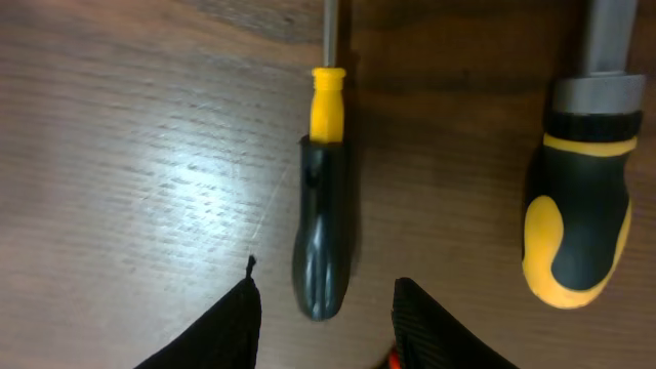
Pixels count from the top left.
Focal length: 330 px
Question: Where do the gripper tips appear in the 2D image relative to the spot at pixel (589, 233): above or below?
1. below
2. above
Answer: 1

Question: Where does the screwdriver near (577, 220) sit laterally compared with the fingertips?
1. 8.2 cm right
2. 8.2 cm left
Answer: 1

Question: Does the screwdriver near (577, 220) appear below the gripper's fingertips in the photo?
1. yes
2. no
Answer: 2

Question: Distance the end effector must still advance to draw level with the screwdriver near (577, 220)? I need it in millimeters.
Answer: 21 mm

